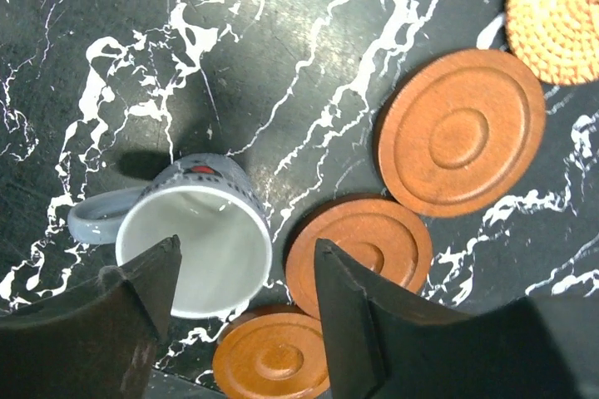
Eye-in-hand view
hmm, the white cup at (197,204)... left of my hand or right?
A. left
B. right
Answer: A
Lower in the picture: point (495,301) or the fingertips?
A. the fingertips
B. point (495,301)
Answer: B
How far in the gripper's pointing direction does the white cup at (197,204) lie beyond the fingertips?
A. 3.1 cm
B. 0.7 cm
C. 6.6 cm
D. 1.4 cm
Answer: C
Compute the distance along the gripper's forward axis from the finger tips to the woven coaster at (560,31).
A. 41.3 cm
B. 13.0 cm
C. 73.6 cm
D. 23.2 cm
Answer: B
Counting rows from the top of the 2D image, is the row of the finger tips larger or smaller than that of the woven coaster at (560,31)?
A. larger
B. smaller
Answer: A
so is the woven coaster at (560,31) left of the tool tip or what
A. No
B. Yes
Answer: A
